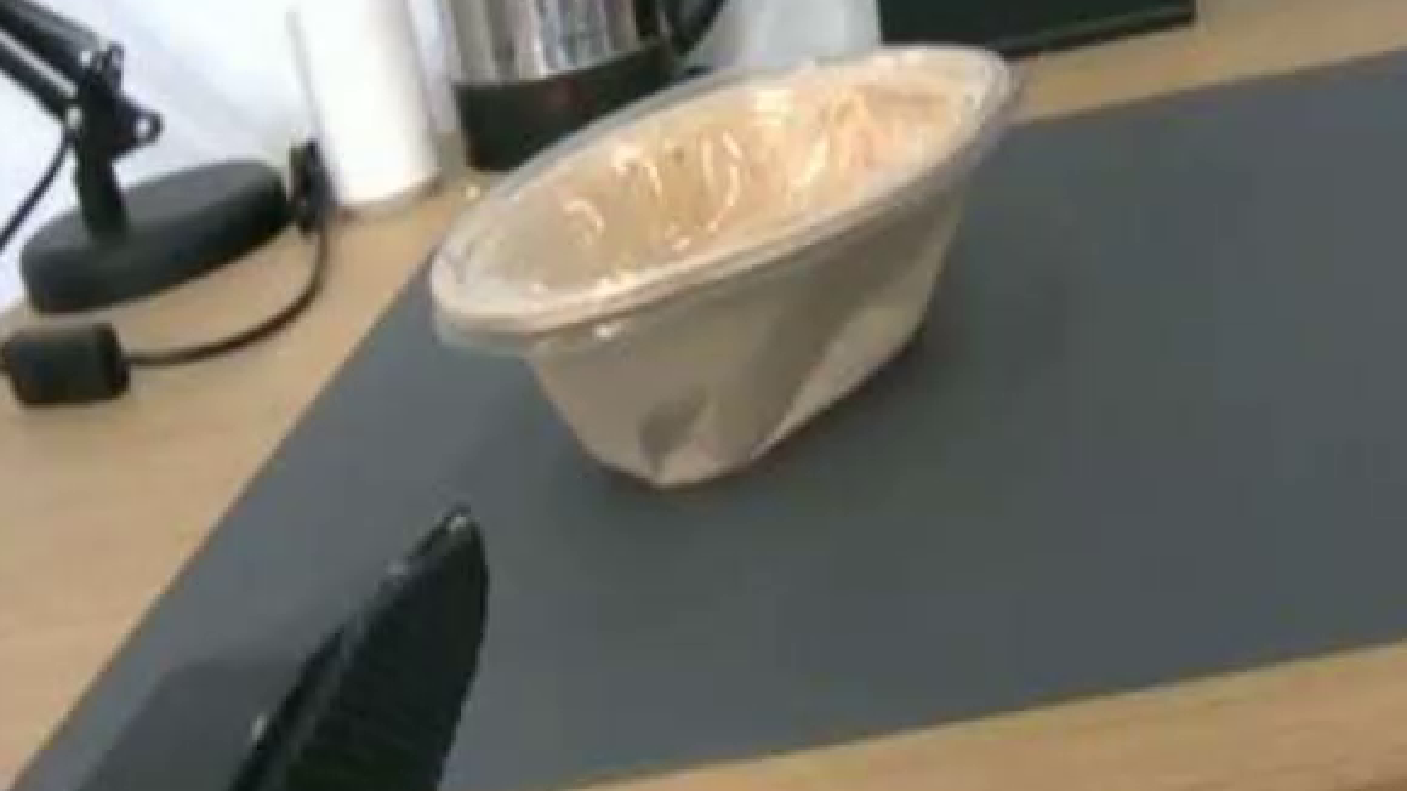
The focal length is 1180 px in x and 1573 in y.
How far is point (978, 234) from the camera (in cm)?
50.5
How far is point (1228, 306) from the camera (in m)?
0.403
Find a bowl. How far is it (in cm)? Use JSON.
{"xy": [711, 263], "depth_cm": 30.6}
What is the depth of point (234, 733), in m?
0.090
